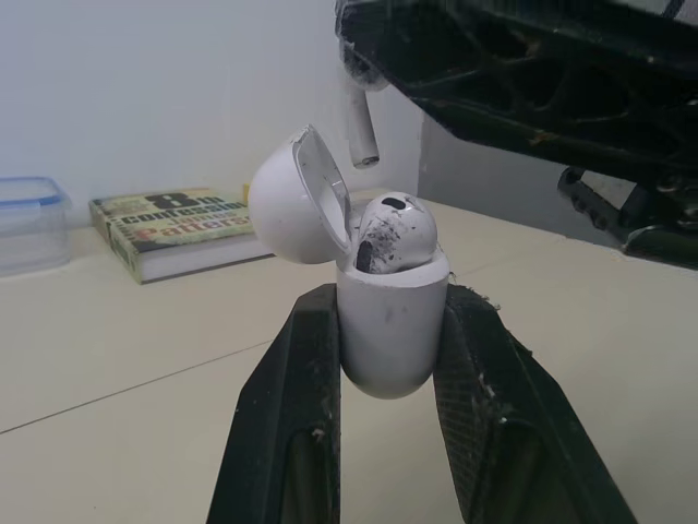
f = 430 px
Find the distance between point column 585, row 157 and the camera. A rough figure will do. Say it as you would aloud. Seven centimetres.
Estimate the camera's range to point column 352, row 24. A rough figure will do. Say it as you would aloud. Six centimetres.
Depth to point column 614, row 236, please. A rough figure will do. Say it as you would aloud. Nine centimetres.
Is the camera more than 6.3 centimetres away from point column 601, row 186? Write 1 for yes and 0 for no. 1
